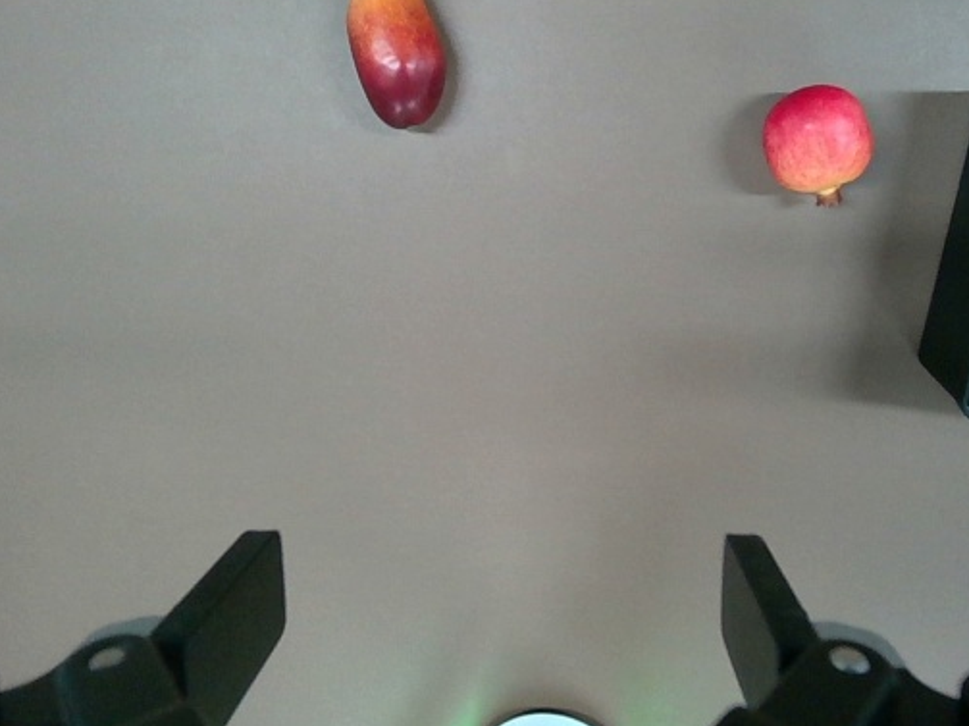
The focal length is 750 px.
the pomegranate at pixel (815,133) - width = 7.7 cm.
